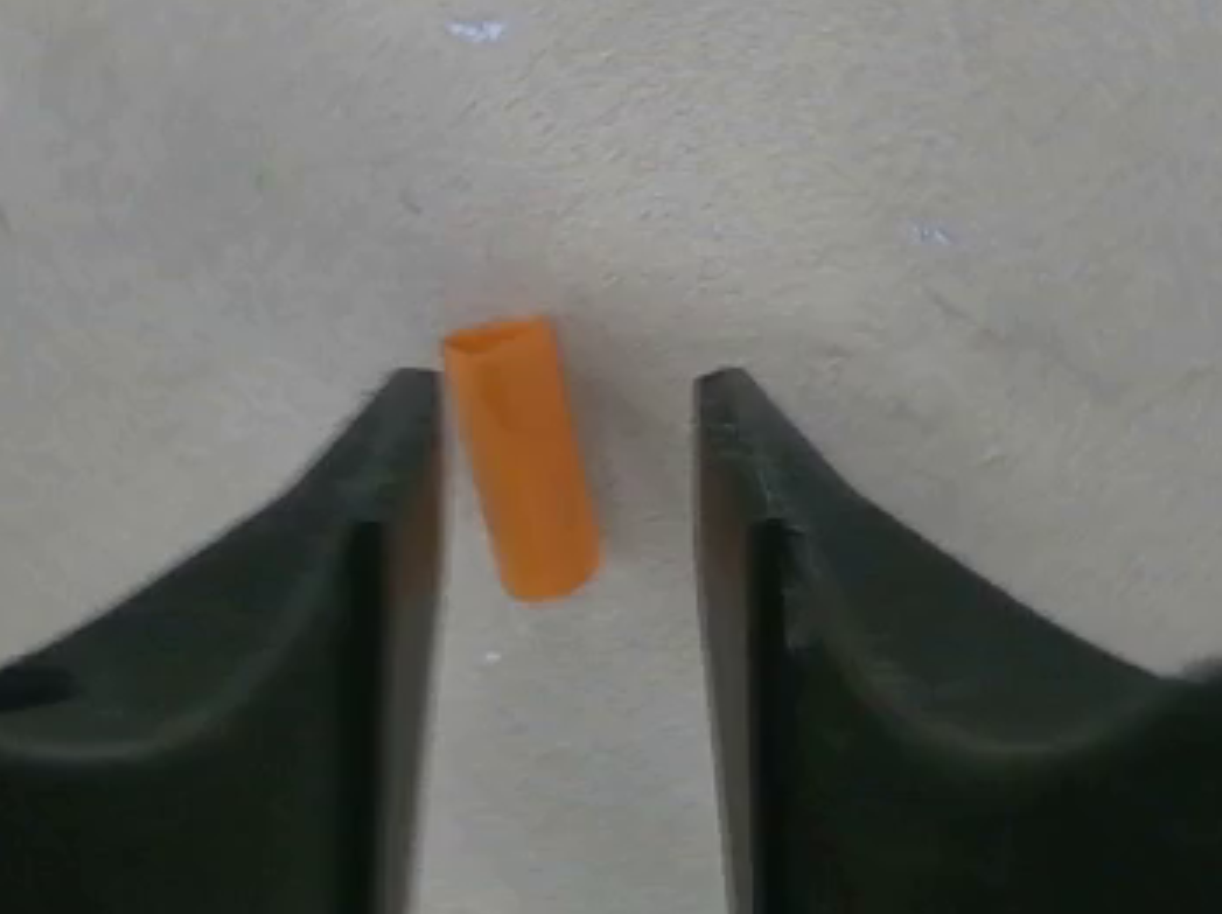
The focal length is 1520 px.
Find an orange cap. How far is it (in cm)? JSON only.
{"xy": [498, 358], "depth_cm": 16.9}
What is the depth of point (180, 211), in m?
0.174
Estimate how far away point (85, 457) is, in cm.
18.1
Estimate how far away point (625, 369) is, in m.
0.174
